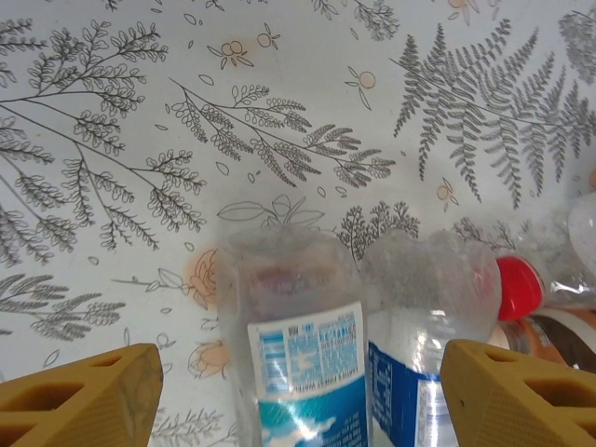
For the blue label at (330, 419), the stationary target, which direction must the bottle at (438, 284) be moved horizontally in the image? Left
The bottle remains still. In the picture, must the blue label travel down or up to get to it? Up
